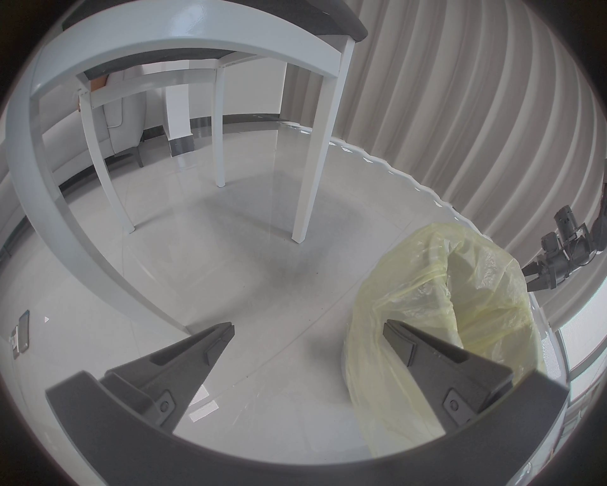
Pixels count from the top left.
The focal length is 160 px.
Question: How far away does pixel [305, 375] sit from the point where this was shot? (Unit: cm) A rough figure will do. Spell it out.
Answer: Twenty-three centimetres

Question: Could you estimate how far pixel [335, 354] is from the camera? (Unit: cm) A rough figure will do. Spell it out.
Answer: Twenty-six centimetres

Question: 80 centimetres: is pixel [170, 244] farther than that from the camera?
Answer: No

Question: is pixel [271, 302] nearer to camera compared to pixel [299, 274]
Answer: Yes

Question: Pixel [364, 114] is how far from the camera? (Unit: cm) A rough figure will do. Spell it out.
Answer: One hundred two centimetres

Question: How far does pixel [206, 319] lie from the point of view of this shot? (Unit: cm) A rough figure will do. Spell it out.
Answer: Twenty-six centimetres

